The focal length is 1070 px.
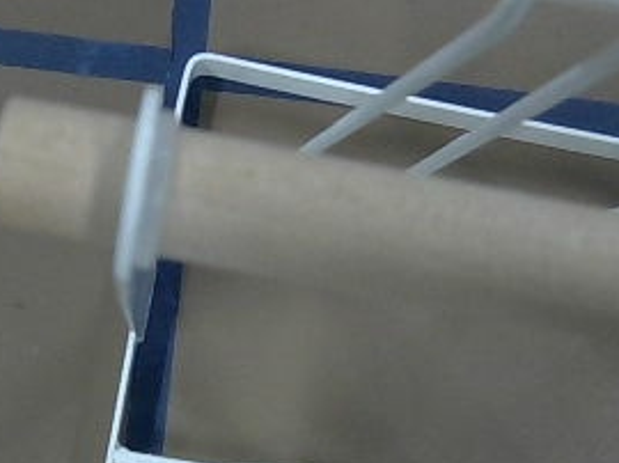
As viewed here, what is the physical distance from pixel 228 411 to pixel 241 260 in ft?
0.56

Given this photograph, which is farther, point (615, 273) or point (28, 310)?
point (28, 310)

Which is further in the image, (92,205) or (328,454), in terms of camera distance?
(328,454)

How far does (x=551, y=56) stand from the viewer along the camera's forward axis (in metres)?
0.30

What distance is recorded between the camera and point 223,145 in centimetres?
10.6

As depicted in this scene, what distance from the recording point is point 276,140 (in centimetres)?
28.6

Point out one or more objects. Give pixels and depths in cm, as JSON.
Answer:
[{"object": "wooden dowel", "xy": [416, 225], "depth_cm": 10.7}]

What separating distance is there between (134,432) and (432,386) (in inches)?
3.09

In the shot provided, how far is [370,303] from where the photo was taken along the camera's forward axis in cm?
28.2

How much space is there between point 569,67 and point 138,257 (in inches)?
8.52

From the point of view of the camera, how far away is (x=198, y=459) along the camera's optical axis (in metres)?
0.27

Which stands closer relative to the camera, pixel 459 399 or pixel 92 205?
pixel 92 205

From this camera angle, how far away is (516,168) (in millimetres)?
292

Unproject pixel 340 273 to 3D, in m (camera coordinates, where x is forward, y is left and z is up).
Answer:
(0.108, -0.003, -0.004)

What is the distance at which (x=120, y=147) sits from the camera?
104 millimetres

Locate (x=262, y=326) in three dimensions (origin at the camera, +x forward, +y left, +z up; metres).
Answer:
(0.277, 0.012, -0.025)

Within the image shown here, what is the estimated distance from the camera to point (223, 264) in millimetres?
109

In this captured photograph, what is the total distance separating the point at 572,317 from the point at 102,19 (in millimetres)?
203
